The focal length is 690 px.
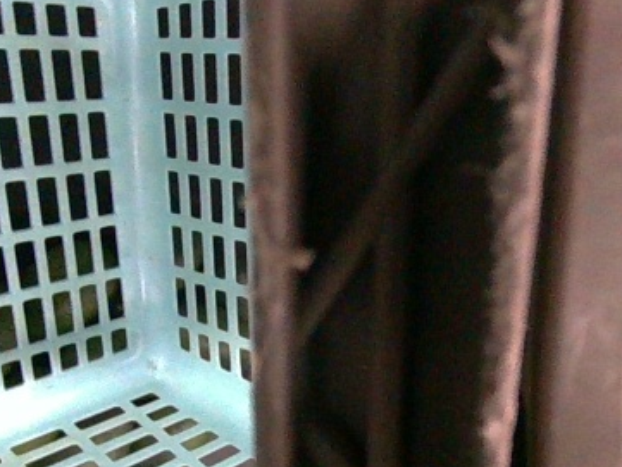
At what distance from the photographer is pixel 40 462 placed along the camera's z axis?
1.008ft

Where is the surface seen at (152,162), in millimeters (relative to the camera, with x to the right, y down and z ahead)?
(-76, -34, 346)

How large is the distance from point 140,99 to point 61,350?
0.418ft

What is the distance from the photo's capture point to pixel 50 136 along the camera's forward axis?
32.3 centimetres

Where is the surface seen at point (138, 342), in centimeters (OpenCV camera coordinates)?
(-9.0, 5.7, 36.7)

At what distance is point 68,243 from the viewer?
33.5 cm

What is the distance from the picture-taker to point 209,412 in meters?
0.331

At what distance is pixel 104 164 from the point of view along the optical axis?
0.340 meters

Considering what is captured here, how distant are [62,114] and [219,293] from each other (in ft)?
0.349

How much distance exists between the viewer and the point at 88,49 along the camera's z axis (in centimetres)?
32.8

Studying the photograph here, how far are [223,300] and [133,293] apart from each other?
0.185ft

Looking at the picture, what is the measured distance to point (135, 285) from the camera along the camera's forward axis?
0.361 m

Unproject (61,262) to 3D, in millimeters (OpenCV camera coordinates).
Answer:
(-117, 14, 334)

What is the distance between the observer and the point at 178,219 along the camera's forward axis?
1.131 feet

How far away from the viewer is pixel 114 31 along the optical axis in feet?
1.086
